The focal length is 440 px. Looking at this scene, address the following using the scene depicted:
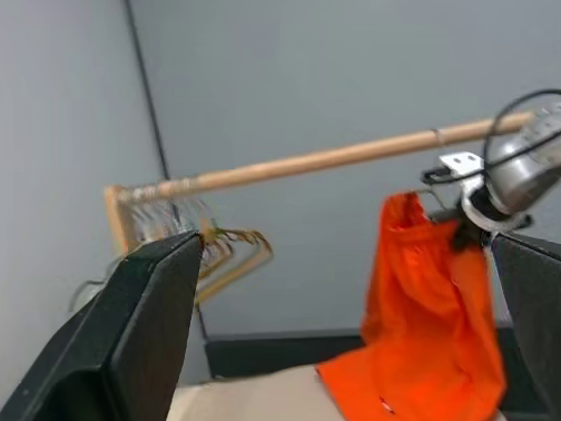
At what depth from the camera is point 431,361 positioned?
527 millimetres

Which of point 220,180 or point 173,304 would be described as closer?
point 173,304

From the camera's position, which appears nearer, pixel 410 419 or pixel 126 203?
pixel 410 419

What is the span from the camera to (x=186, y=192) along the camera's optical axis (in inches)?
26.72

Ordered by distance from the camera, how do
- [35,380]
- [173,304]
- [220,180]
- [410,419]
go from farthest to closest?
1. [220,180]
2. [410,419]
3. [173,304]
4. [35,380]

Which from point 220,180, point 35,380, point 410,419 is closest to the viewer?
point 35,380

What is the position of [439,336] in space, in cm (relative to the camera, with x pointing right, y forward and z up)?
(20.0, 53.5, -16.0)

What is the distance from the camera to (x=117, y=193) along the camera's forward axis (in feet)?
2.300

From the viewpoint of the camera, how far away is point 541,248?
0.083 metres

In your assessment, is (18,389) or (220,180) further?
(220,180)

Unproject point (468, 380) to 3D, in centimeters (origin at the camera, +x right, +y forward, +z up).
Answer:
(21.6, 48.5, -19.7)

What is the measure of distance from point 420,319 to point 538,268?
503 millimetres

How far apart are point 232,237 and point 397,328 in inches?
12.26

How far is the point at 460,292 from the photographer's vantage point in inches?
20.02

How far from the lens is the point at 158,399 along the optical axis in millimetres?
76

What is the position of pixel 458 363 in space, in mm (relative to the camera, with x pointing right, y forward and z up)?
(212, 505, -184)

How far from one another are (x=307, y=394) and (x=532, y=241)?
1.779 feet

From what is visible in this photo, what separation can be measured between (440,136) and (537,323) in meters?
0.535

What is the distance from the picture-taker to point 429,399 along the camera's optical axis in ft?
1.573

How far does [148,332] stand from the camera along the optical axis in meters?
0.072

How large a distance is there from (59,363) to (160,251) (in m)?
0.029

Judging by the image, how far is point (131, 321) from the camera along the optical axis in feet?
0.223

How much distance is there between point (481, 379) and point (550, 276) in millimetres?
470
